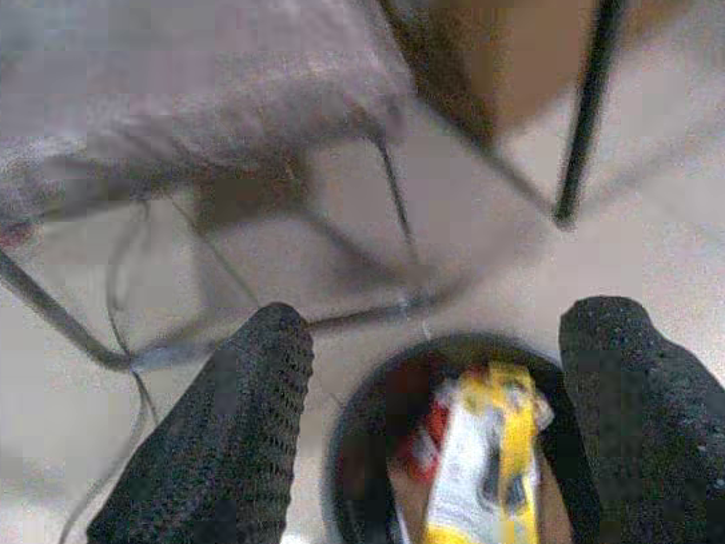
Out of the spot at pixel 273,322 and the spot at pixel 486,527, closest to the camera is the spot at pixel 273,322.
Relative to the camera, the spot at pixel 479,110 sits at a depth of 0.87 m.
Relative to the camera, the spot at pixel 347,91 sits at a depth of 0.40 m.
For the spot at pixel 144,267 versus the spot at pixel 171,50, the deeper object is the spot at pixel 144,267.
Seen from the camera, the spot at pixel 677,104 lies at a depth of 0.85 m.
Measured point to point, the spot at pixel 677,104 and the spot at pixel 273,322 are 0.96 m apart.
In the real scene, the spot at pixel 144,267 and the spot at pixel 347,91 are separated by 0.58 m, point to point.
